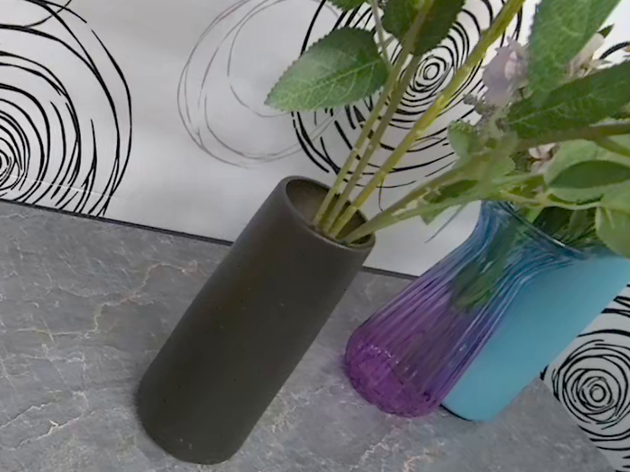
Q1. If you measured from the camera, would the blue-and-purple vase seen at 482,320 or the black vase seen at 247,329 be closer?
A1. black vase

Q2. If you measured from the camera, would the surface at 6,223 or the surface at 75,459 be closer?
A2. surface at 75,459

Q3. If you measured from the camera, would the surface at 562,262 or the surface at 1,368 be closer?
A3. surface at 1,368

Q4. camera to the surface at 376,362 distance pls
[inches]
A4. 26.0

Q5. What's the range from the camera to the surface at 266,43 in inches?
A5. 26.6

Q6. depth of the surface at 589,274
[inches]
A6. 25.6

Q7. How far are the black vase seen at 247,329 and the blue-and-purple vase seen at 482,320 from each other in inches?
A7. 12.3

